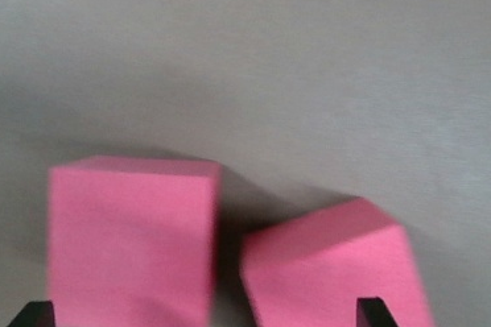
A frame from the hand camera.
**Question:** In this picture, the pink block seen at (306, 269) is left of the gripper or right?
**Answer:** From the hand's current position, the pink block seen at (306, 269) is to the right.

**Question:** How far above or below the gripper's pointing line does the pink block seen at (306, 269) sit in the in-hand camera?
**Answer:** In the tool frame, the up-or-down offset from the tool line to the pink block seen at (306, 269) is 0.2 cm up.

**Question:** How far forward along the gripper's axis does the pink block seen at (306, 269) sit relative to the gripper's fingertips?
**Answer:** The approach-axis offset between the TCP and the pink block seen at (306, 269) is 2.2 cm.

